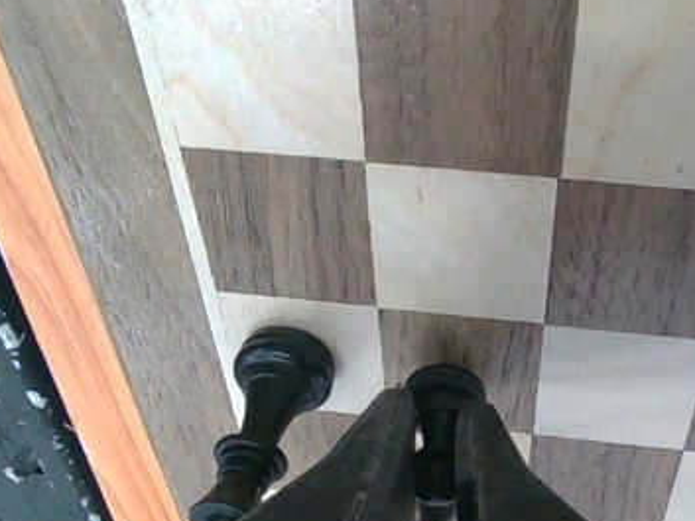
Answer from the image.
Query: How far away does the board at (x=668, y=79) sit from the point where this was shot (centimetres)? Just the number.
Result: 11.1
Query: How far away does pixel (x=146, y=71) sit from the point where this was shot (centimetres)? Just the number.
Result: 13.2
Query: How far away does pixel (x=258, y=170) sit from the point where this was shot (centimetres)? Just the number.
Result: 13.8
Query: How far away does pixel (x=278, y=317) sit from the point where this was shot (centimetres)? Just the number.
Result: 15.9
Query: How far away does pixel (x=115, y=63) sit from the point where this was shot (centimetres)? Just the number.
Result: 13.2
